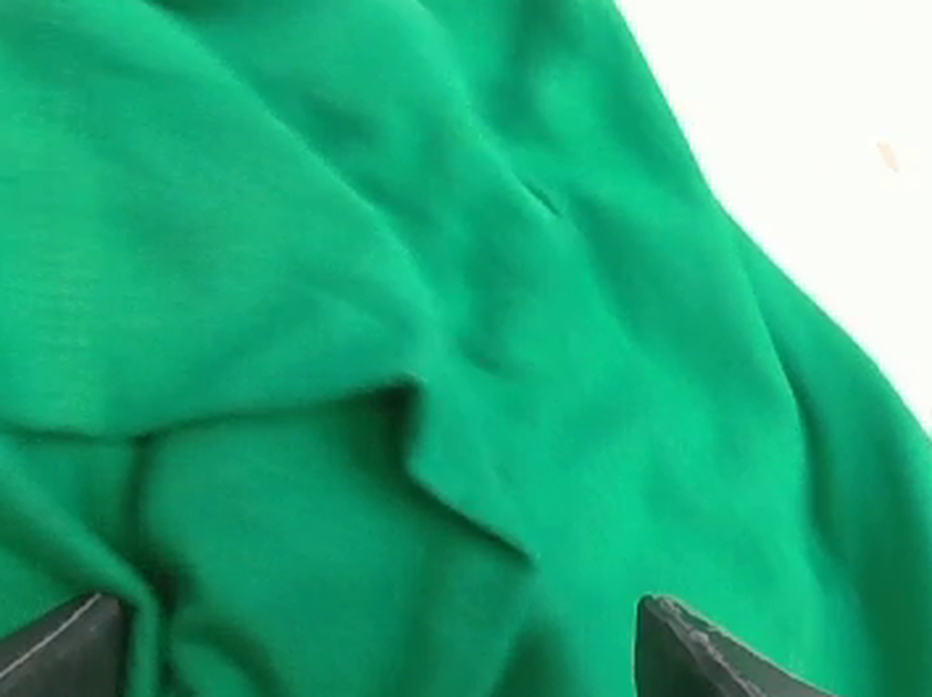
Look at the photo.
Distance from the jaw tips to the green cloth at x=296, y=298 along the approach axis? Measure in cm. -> 4.5 cm
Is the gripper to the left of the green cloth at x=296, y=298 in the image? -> No
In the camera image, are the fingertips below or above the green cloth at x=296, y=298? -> Below
